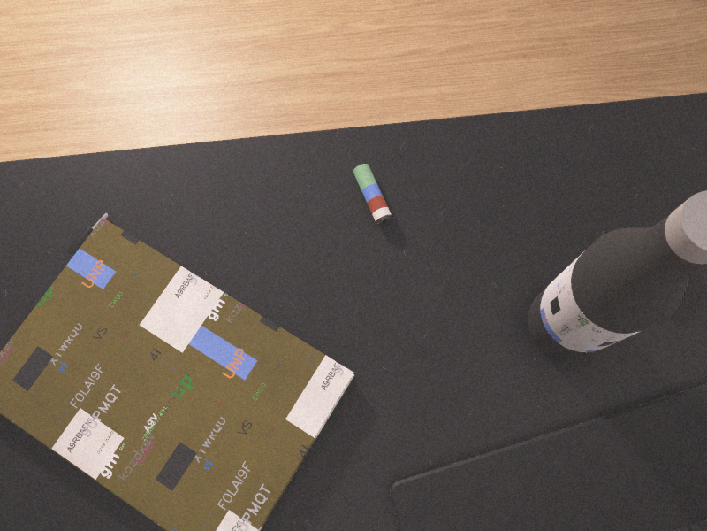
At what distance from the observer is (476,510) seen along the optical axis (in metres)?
0.464

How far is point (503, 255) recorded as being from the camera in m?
0.530

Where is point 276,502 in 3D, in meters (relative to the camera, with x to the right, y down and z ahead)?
(-0.057, 0.175, 0.479)

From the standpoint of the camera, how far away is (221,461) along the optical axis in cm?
47.3

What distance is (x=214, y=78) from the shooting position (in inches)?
50.14

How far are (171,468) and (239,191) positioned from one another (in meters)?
0.228

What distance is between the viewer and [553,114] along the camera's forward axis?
1.851 ft

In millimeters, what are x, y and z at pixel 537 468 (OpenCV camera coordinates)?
(134, 148, 471)

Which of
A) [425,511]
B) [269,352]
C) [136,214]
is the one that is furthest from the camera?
[136,214]

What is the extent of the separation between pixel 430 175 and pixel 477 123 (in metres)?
0.065

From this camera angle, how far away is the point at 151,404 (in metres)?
0.486

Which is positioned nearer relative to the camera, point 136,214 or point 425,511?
point 425,511

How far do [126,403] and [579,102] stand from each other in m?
1.051

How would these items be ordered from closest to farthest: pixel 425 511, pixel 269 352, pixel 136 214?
1. pixel 425 511
2. pixel 269 352
3. pixel 136 214

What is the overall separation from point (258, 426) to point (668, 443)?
11.88 inches

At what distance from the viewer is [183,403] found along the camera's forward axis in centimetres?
48.6

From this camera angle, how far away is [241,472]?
1.545 ft

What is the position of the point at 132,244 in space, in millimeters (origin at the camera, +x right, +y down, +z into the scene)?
(-179, -17, 522)

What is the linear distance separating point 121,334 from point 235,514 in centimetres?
16.2

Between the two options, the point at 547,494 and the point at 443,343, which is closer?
the point at 547,494

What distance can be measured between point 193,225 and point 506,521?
0.336 meters

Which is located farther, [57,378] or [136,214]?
[136,214]

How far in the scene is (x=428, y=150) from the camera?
1.829 feet
